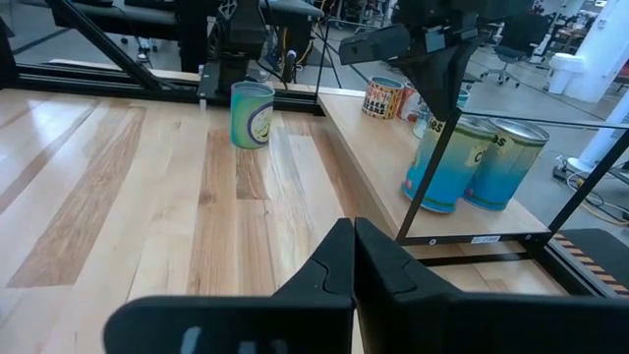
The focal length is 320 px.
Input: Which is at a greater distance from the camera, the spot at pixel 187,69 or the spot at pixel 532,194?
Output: The spot at pixel 532,194 is deeper.
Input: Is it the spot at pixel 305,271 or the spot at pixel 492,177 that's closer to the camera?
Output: Looks like the spot at pixel 305,271.
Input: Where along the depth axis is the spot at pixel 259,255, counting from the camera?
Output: About 12.8 inches.
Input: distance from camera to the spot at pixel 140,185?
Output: The depth is 15.0 inches.
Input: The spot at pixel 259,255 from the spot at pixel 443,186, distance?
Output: Close to 8.3 inches.
